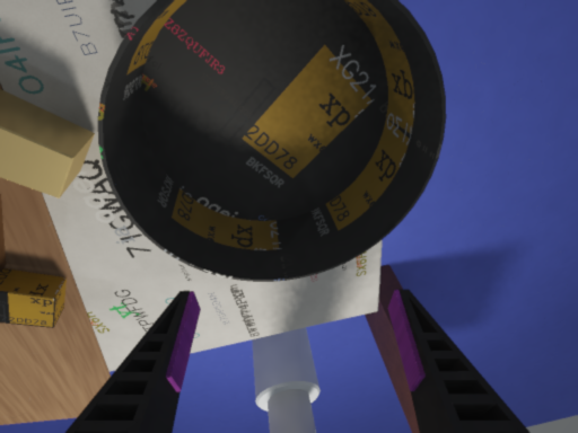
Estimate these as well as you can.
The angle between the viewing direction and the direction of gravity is 39 deg.
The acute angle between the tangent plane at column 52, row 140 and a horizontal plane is 90 deg.
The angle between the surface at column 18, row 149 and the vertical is 90 deg.
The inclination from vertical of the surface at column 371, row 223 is 1 deg.
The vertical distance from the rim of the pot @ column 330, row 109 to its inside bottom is 2.3 inches.
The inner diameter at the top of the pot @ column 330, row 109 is 6.3 inches.
